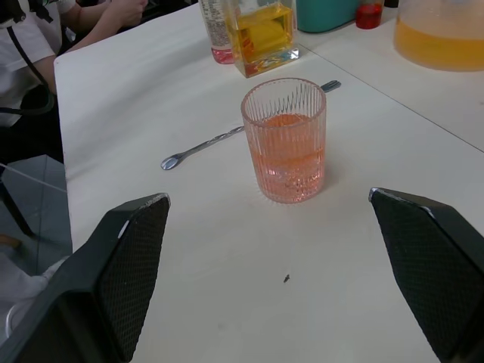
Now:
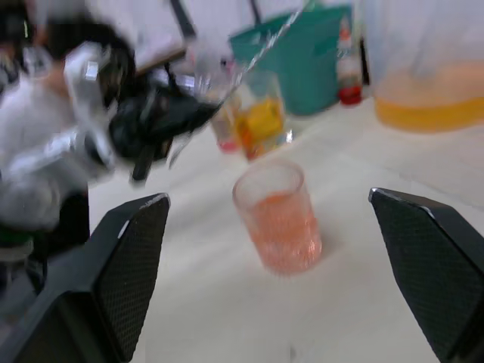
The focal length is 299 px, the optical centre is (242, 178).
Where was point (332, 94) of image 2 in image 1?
[349, 12]
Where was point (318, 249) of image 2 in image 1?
[321, 179]
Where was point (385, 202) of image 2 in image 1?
on the gripper
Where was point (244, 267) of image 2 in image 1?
[240, 190]
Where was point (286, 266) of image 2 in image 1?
[286, 193]
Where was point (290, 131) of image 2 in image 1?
[296, 48]
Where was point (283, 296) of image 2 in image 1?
[281, 223]
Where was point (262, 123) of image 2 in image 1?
[269, 33]
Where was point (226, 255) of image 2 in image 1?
[220, 175]
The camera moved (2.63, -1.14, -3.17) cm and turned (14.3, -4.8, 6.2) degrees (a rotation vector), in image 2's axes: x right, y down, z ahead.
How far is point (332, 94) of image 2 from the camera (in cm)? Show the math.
Same point in image 1: (349, 12)
Lens distortion: small
Without the rotation = (349, 12) rotated by (-14.3, 4.8, -6.2) degrees = (352, 85)
Shift in x = 352 - 332 = 20 px
Pixels from centre = 352 - 242 = 110 px
Depth = (focal length · move right - pixels from centre · move ahead) / shift = (299 · 2.63 - 110 · (-3.17)) / 20 = (786.37 - (-348.7)) / 20 = 1135.07 / 20 = 56.8 cm
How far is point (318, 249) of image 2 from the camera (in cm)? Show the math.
Same point in image 1: (321, 179)
Lens distortion: small
Without the rotation = (321, 179) rotated by (-14.3, 4.8, -6.2) degrees = (355, 246)
Shift in x = 355 - 318 = 37 px
Pixels from centre = 355 - 242 = 113 px
Depth = (focal length · move right - pixels from centre · move ahead) / shift = (299 · 2.63 - 113 · (-3.17)) / 37 = (786.37 - (-358.21)) / 37 = 1144.58 / 37 = 30.9 cm
